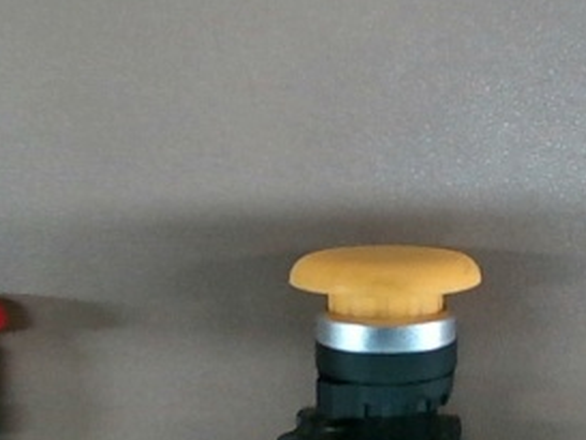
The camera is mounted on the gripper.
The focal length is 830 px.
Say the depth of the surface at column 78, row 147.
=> Close to 205 millimeters.
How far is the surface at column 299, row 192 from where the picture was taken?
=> About 194 millimeters.
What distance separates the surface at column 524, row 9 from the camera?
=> Roughly 182 millimeters from the viewpoint.
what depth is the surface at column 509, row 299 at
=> It's about 185 millimeters away.
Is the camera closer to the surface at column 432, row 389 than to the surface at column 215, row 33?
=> Yes
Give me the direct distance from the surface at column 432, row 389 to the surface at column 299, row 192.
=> 56 millimeters or so.
